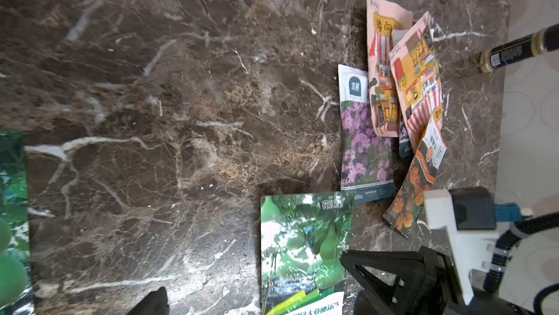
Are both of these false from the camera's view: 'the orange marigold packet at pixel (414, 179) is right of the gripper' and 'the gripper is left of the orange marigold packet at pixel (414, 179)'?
no
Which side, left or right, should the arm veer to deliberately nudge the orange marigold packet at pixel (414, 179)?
right
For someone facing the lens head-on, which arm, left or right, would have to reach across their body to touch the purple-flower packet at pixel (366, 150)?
right
